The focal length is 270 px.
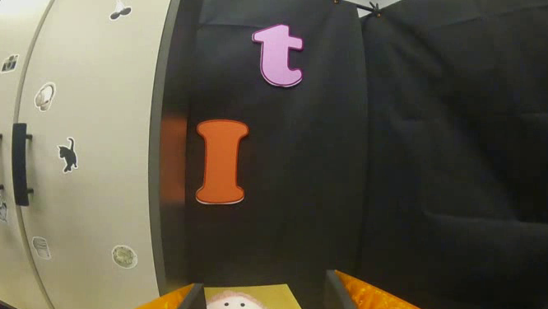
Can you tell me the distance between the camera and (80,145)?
1.130 feet

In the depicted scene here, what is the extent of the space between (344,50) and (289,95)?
14.09 inches

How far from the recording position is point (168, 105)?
0.44 metres

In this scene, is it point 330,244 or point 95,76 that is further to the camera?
point 330,244

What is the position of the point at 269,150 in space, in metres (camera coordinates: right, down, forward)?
(-0.016, -0.017, 0.953)

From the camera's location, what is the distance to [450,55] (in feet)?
2.32

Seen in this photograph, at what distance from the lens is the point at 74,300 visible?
12.92 inches

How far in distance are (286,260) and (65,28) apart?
1.07m

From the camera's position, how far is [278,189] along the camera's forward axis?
95.0 cm

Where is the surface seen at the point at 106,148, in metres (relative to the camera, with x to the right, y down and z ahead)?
(-0.268, -0.014, 0.361)

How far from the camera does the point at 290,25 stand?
100.4 centimetres

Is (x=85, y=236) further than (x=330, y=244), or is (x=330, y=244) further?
(x=330, y=244)

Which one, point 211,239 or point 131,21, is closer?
point 131,21

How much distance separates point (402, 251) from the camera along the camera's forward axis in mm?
806

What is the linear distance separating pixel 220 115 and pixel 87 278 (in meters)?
0.73

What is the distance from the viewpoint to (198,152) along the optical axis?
2.959 ft

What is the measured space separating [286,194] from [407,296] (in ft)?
2.12

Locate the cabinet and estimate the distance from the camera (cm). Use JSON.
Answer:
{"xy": [84, 138], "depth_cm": 34.7}
